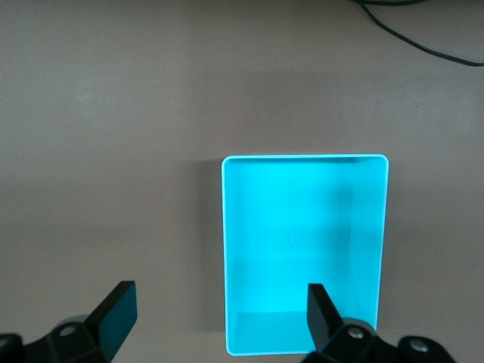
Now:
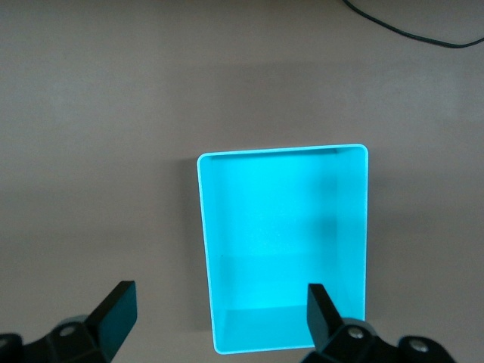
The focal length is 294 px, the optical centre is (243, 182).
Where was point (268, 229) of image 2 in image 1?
[283, 234]
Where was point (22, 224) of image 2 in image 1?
[40, 218]
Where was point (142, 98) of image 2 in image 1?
[167, 99]
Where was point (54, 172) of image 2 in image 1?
[75, 167]
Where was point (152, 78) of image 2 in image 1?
[178, 80]
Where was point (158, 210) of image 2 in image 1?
[176, 210]
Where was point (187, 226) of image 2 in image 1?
[203, 227]
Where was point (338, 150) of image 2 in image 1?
[356, 160]
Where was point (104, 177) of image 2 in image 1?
[125, 175]
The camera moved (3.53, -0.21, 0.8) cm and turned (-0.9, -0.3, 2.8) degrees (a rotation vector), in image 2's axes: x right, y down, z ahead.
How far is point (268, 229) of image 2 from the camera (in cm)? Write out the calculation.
In image 1: (283, 234)
Lens distortion: small
Corrected for the turn = (283, 234) rotated by (0.9, 0.3, -2.8) degrees = (287, 227)
Shift in x = 287 - 268 = 19 px
Pixels from centre = 287 - 243 = 44 px
Depth = (focal length × move right - pixels from centre × move ahead) / shift = (294 × 3.53 - 44 × 0.8) / 19 = (1037.82 - 35.2) / 19 = 1002.62 / 19 = 52.8 cm
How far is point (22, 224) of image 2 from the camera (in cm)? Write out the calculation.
In image 1: (40, 218)
Lens distortion: small
Corrected for the turn = (40, 218) rotated by (0.9, 0.3, -2.8) degrees = (45, 223)
Shift in x = 45 - 22 = 23 px
Pixels from centre = 45 - 243 = -198 px
Depth = (focal length × move right - pixels from centre × move ahead) / shift = (294 × 3.53 - (-198) × 0.8) / 23 = (1037.82 - (-158.4)) / 23 = 1196.22 / 23 = 52.0 cm
